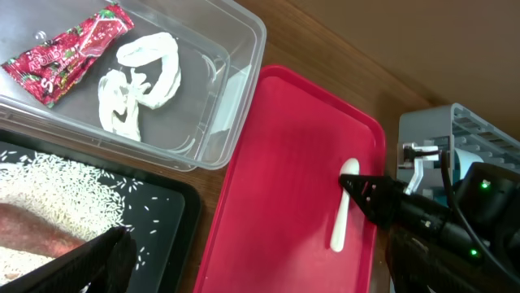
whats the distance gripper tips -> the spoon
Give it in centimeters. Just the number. 40.4
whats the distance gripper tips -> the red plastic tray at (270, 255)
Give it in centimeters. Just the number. 30.8
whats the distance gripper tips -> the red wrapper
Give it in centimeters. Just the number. 30.7
